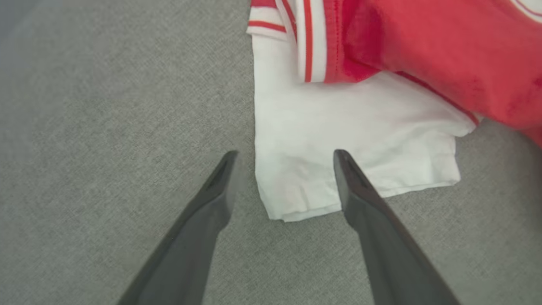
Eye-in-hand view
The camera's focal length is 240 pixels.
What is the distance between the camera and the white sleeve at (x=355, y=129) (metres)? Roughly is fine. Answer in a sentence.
The distance from the camera to the white sleeve at (x=355, y=129) is 0.15 meters.

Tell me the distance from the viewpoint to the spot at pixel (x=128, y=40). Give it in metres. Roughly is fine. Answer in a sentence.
The spot at pixel (x=128, y=40) lies at roughly 0.16 meters from the camera.

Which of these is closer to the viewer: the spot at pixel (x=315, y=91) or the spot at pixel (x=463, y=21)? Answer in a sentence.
In the depth comparison of the spot at pixel (x=315, y=91) and the spot at pixel (x=463, y=21), the closer one is the spot at pixel (x=463, y=21).

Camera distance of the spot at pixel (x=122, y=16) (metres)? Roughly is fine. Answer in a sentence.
The estimated depth of the spot at pixel (x=122, y=16) from the camera is 0.16 meters.

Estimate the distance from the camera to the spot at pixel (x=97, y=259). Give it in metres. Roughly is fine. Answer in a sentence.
The depth of the spot at pixel (x=97, y=259) is 0.16 meters.

